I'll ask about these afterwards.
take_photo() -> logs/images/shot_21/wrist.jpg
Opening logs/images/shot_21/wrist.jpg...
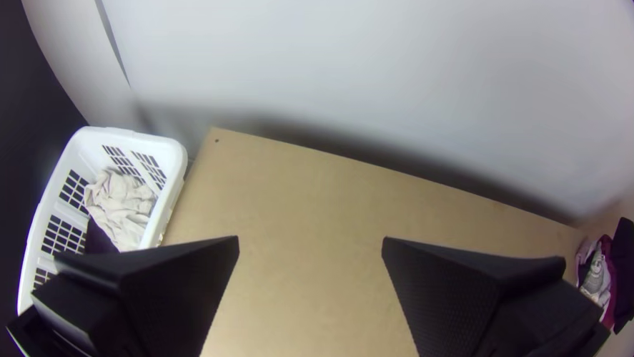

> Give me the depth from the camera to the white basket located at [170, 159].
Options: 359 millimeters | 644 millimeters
359 millimeters
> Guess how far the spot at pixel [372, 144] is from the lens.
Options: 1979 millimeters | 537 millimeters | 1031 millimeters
537 millimeters
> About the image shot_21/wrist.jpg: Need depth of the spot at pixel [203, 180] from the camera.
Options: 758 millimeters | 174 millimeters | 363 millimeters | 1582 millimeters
363 millimeters
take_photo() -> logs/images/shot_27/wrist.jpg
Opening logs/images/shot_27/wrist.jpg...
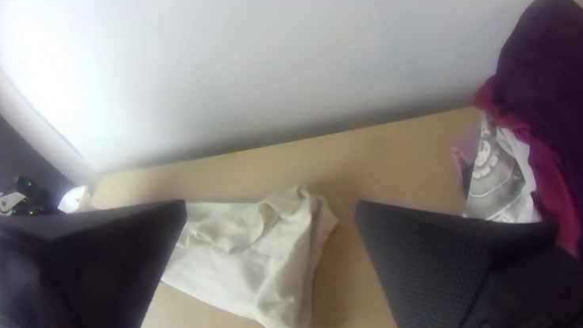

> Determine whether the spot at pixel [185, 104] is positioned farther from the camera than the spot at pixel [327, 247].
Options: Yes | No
Yes
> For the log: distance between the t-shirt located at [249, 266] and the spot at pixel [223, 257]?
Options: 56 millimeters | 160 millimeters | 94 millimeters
56 millimeters
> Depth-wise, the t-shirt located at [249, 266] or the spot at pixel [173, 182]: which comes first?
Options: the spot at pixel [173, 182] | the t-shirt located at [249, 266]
the t-shirt located at [249, 266]
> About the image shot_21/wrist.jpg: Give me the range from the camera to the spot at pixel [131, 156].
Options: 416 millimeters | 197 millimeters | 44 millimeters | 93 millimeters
416 millimeters
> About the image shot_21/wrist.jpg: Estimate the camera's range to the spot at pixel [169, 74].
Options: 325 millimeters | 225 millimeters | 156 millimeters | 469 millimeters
469 millimeters
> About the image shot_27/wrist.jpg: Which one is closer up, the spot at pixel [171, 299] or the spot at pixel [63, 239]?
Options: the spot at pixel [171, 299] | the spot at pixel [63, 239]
the spot at pixel [63, 239]
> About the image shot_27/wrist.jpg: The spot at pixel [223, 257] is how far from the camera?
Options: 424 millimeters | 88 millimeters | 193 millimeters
424 millimeters
